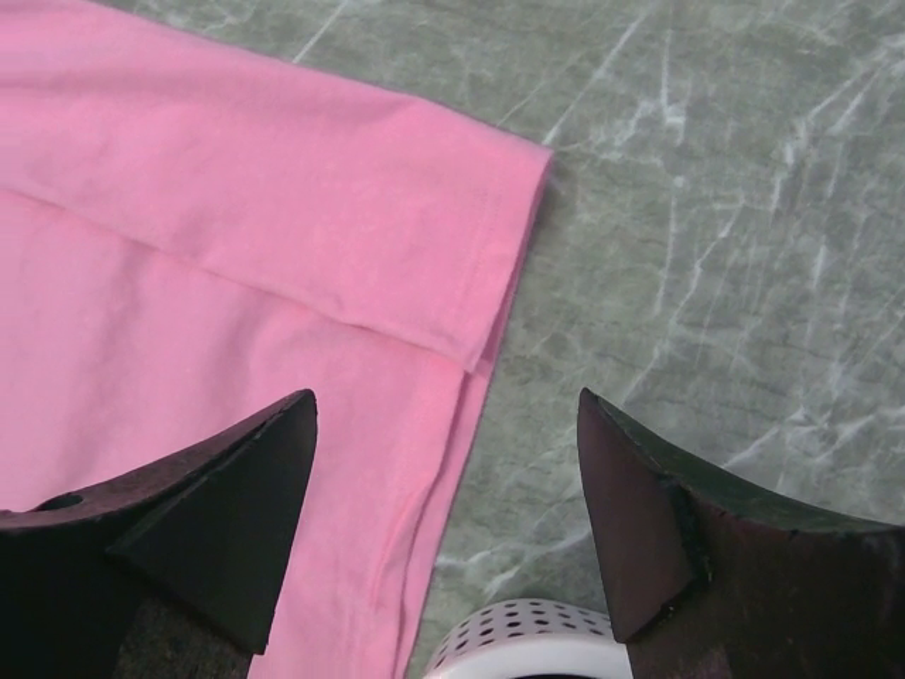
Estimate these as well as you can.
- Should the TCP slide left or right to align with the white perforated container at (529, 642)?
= right
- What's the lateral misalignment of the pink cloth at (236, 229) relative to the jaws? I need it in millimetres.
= 104 to the left
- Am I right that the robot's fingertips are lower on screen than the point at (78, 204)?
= yes
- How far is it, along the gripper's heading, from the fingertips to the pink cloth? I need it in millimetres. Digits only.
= 127
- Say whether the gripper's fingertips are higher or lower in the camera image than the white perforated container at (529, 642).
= higher
